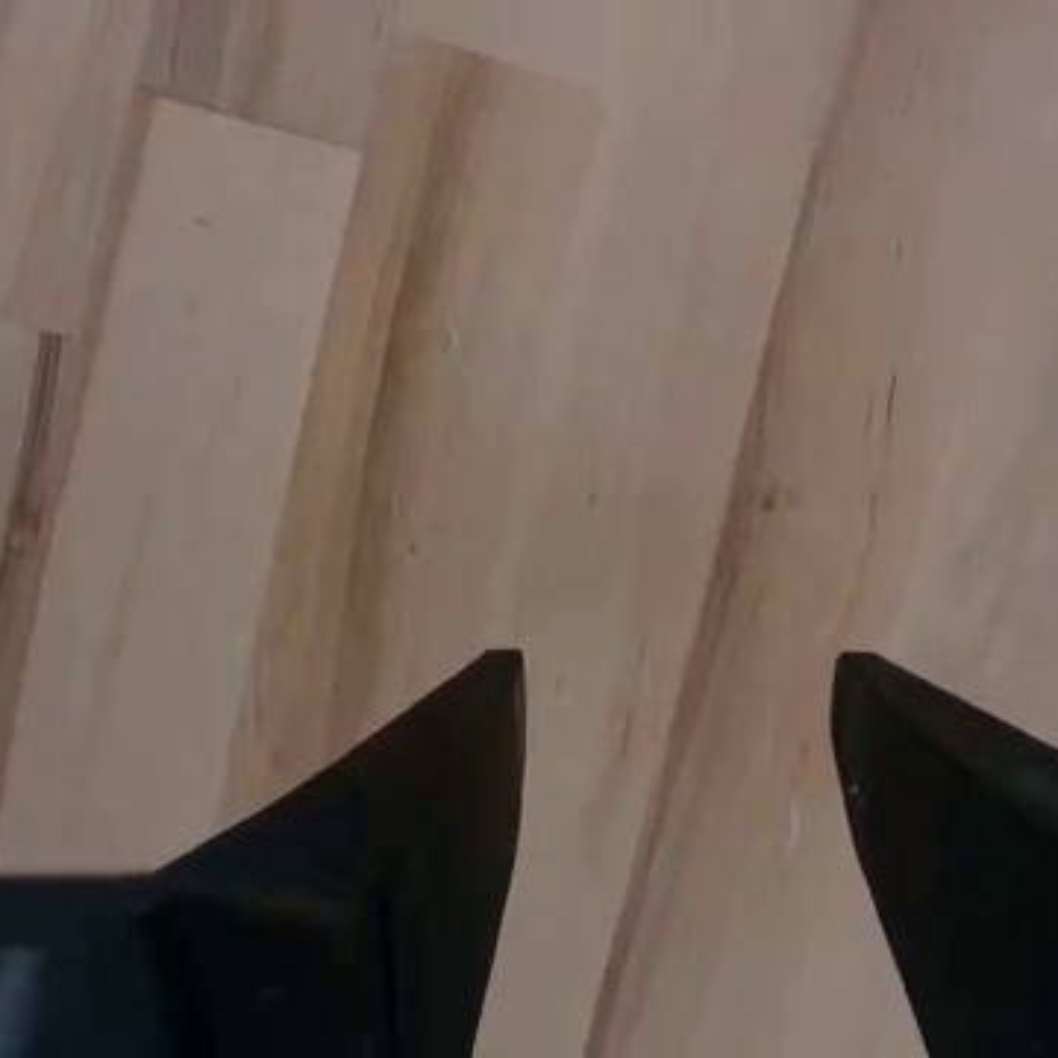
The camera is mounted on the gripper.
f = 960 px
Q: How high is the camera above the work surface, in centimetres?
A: Approx. 20.7 cm
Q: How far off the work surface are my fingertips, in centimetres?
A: Approx. 10.2 cm
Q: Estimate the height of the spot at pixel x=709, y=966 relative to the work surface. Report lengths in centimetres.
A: Approx. 0.0 cm
